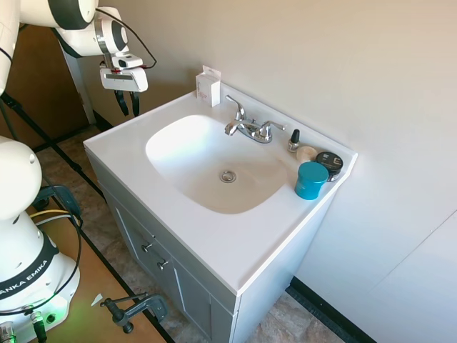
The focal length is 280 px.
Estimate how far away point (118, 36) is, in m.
0.813
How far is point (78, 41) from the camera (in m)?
0.793
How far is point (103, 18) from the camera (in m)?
0.813
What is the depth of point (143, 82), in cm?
94.2
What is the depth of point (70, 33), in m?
0.764
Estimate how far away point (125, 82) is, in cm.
95.8
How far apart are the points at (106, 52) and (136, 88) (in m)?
0.141
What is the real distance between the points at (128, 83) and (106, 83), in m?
0.120
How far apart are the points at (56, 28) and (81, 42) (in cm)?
9.8
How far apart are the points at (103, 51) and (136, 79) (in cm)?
12.7
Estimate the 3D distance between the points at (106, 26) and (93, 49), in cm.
7.7
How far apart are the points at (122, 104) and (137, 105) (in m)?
0.061
